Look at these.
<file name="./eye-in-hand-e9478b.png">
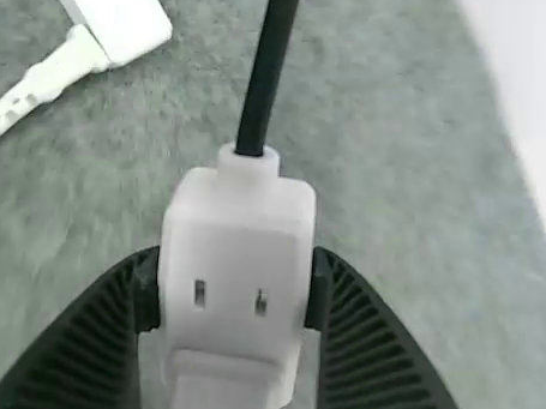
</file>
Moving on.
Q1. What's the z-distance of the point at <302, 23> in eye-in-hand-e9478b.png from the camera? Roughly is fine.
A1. 232 mm.

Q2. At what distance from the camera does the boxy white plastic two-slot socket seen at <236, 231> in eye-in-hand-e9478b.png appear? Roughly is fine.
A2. 119 mm.

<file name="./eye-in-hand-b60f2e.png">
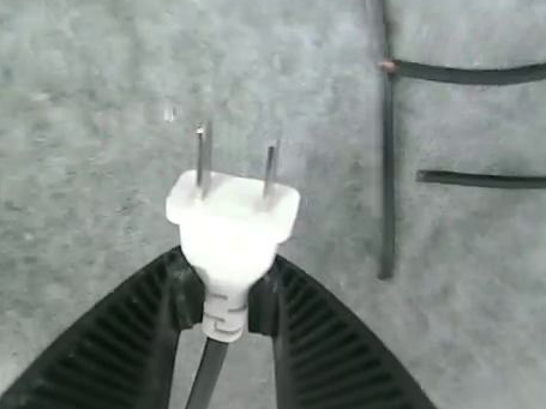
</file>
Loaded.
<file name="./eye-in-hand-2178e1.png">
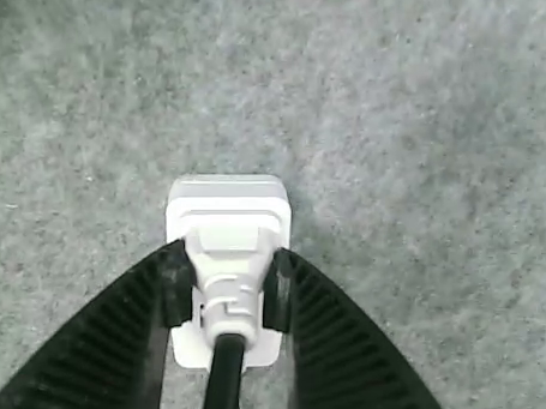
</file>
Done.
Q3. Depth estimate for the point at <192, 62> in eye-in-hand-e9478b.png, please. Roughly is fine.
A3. 203 mm.

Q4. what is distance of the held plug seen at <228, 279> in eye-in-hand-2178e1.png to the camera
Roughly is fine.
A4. 122 mm.

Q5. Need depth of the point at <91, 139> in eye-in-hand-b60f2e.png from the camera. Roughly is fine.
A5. 165 mm.

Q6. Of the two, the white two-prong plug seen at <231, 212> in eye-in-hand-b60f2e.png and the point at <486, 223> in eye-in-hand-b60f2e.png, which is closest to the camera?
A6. The white two-prong plug seen at <231, 212> in eye-in-hand-b60f2e.png.

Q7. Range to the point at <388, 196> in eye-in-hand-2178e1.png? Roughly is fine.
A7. 159 mm.

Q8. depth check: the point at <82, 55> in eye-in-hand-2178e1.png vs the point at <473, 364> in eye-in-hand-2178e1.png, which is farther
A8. The point at <473, 364> in eye-in-hand-2178e1.png.

